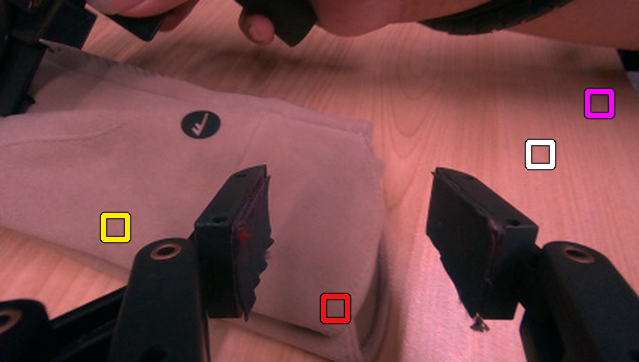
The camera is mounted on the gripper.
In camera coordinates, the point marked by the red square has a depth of ten centimetres.
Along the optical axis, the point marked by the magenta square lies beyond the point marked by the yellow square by seven centimetres.
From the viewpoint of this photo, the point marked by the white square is sixteen centimetres away.
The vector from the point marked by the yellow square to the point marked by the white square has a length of nineteen centimetres.
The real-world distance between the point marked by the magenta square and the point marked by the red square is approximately nineteen centimetres.
